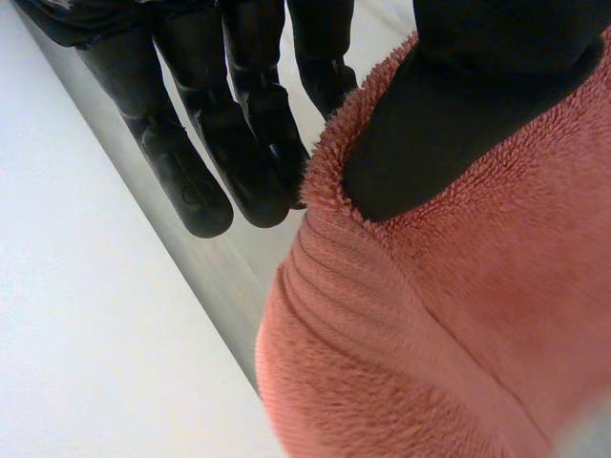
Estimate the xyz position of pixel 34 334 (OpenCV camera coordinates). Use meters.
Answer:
(-0.379, 0.143, 0.517)

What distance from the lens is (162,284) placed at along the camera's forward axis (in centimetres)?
64.5

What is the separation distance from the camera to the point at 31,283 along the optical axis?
21.51 inches

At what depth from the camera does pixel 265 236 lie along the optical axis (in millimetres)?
635

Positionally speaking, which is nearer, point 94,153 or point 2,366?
point 2,366

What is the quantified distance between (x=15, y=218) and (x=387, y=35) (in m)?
0.673

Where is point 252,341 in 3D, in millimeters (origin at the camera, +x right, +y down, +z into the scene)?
(-88, 179, 613)

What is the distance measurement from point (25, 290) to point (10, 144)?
0.275 metres

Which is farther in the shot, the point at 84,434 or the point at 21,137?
the point at 21,137

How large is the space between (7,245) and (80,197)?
13.7 cm

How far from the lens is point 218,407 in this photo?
581 millimetres

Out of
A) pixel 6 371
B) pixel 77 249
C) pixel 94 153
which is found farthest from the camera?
pixel 94 153

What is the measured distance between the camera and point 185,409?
559mm

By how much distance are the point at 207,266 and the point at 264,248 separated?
0.113 metres

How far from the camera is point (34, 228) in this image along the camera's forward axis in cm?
58.9

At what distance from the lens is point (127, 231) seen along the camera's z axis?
664 mm

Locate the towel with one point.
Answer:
[458, 325]

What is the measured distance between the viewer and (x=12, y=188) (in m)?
0.603
